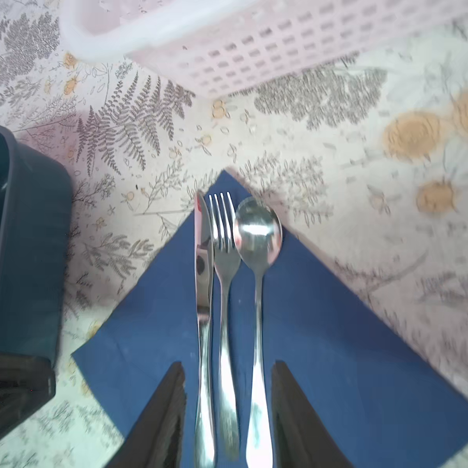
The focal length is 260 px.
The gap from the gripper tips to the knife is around 13 centimeters.
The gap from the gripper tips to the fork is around 11 centimeters.
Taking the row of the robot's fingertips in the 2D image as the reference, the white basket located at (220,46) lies above it.
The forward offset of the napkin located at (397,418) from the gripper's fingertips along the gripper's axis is 2 centimeters.
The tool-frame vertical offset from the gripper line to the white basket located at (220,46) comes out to 11 centimeters up.
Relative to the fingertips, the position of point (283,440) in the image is lower.
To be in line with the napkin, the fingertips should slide 9 centimeters right.
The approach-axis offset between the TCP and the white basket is 11 centimeters.
